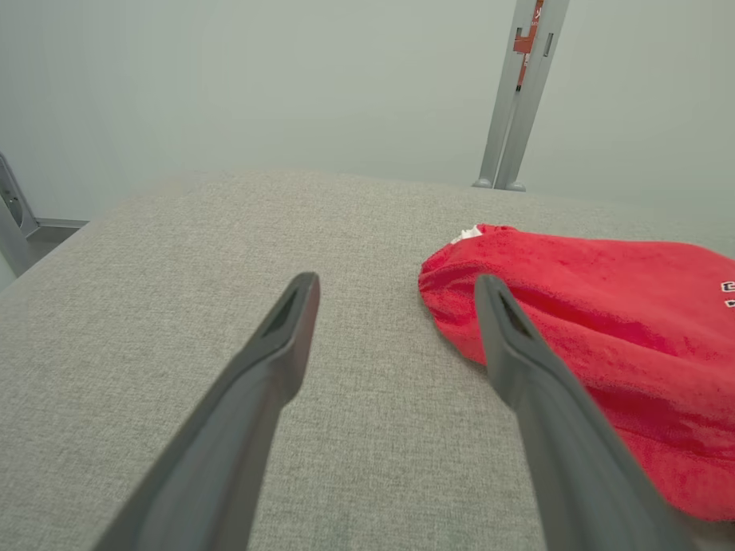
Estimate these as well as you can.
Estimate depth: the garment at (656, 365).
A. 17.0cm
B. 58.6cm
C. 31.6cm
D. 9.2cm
A
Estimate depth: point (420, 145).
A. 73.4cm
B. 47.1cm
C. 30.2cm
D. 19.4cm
A
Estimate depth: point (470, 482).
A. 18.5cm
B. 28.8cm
A
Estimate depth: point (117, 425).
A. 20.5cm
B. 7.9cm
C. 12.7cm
A
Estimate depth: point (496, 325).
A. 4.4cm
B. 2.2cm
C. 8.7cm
C
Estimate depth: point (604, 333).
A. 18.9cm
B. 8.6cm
A
